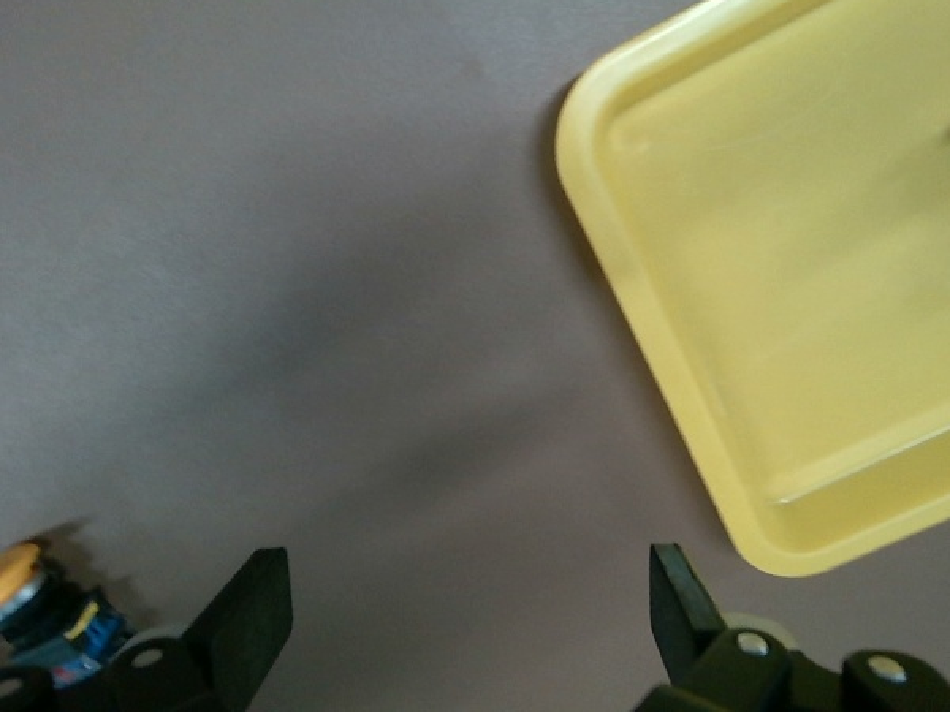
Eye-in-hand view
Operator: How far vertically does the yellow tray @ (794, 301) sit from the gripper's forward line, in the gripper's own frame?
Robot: The yellow tray @ (794, 301) is 6.1 cm up.
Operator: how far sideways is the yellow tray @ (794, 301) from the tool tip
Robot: From here, 14.3 cm to the right.
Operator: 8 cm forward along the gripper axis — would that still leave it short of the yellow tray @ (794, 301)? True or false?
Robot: True
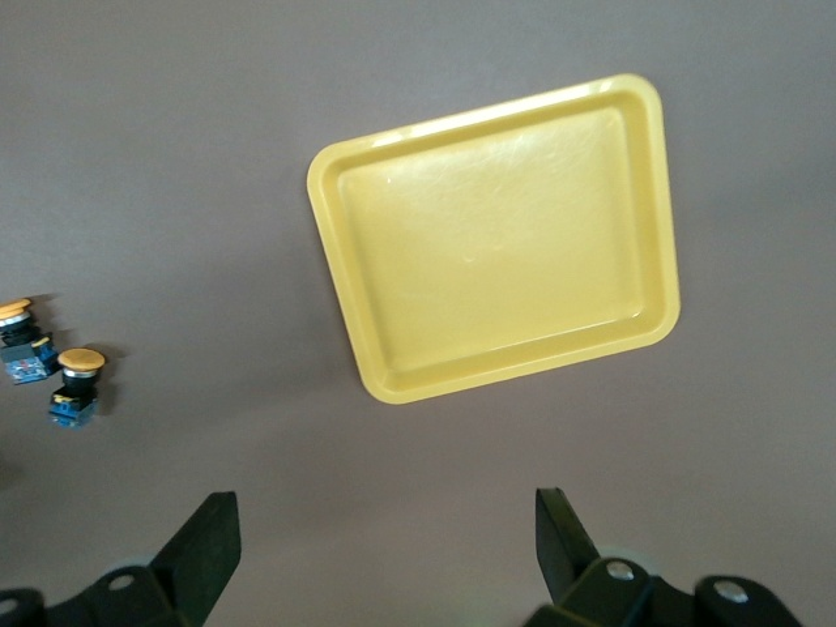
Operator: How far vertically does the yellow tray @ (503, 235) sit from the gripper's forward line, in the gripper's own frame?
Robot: The yellow tray is 9.9 cm up.
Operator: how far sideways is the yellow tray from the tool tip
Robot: From here, 9.7 cm to the right.
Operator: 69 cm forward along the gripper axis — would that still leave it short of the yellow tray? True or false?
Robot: False
